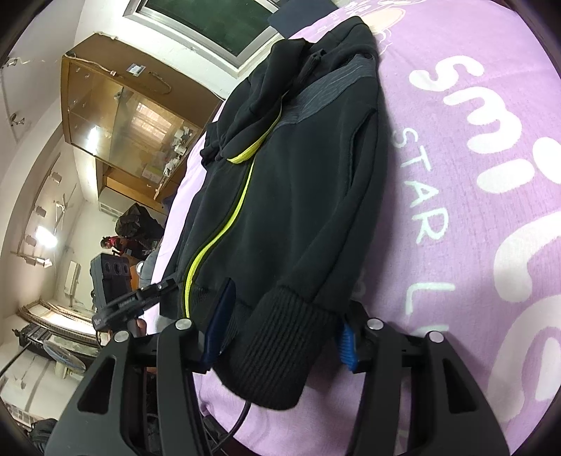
### I'm trying to tell which is farther from the camera, the spot at pixel column 334, row 337 or the black hooded jacket at column 298, row 193.
the black hooded jacket at column 298, row 193

### Report the depth value at the yellow-green zip at column 224, row 228. (Unit: centimeters) Round it.
22 cm

### From the camera, how far is the spot at pixel column 243, row 78 in centimeters? Round it.
128 cm

### I'm trying to figure out if the spot at pixel column 237, row 79 or the spot at pixel column 170, row 339 is closer to the camera. Which?
the spot at pixel column 170, row 339

### Need depth of the spot at pixel column 358, row 363 from the camera. (Unit: centimeters) Round it.
6 cm

### Camera distance of the spot at pixel column 413, row 261 in centimeters? Round it.
9 cm

### How far is the spot at pixel column 208, row 342 from me, looking through this camera in centimeters? Round it.
7 cm

